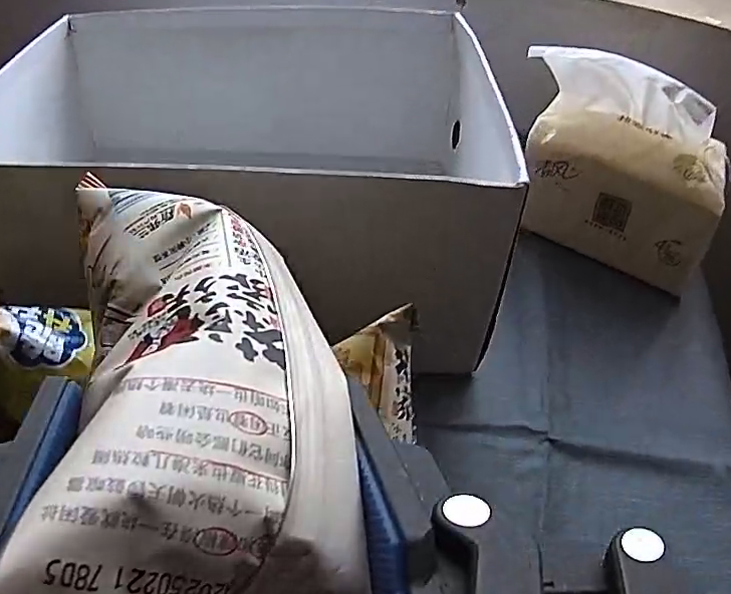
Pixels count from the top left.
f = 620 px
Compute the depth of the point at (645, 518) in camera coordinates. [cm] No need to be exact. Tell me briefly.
The camera is separated from the point at (645, 518) by 27 centimeters.
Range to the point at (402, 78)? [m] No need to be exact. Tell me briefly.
Along the camera's viewing axis, the point at (402, 78) is 0.42 meters out.
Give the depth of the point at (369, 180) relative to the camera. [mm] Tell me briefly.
The point at (369, 180) lies at roughly 243 millimeters from the camera.
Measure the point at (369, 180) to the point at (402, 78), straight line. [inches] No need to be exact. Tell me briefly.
Between the point at (369, 180) and the point at (402, 78), the distance is 8 inches.
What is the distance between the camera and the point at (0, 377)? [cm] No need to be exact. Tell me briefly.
The range from the camera to the point at (0, 377) is 20 centimeters.
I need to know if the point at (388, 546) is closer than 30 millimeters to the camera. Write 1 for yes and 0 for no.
0
